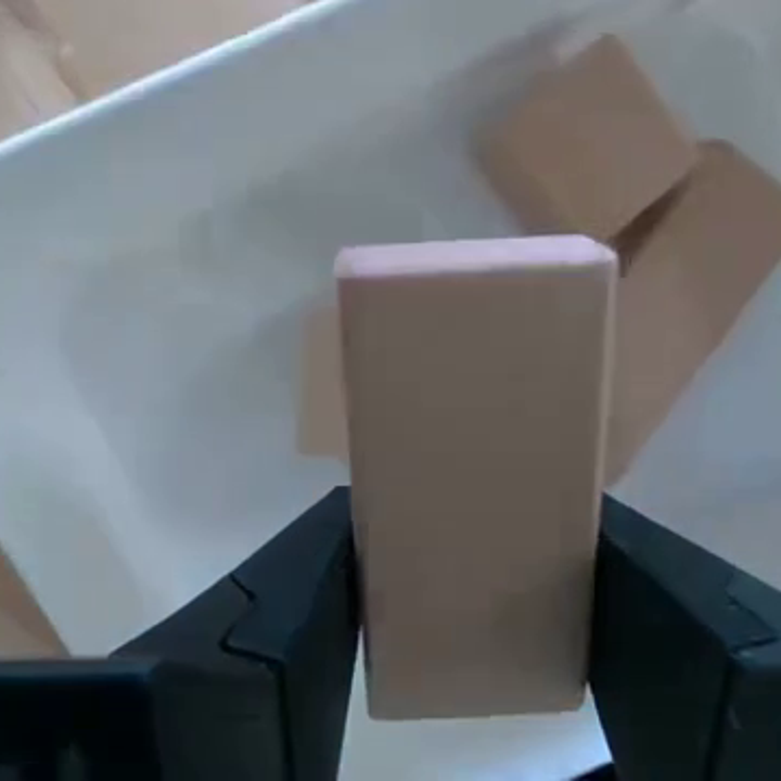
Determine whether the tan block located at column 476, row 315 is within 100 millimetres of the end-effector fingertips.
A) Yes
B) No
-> A
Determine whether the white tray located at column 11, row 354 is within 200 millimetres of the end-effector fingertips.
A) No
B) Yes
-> B
